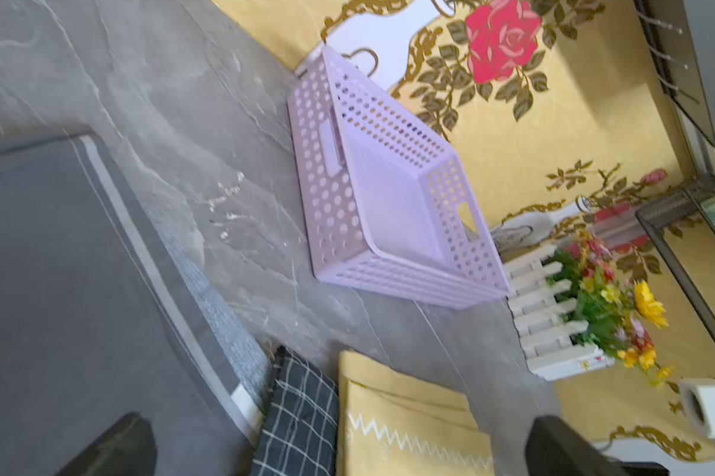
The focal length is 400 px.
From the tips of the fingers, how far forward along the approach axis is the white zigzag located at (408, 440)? 6.5 in
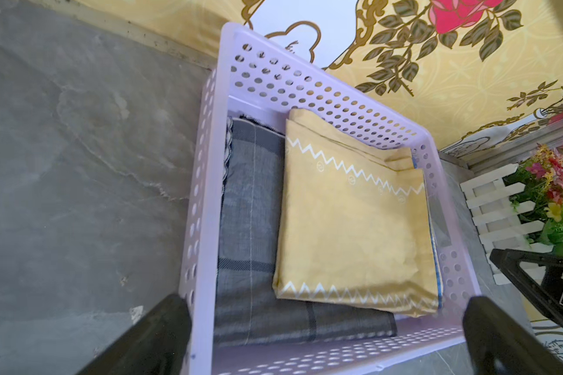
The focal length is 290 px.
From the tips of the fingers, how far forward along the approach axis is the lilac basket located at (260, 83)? 9.6 in
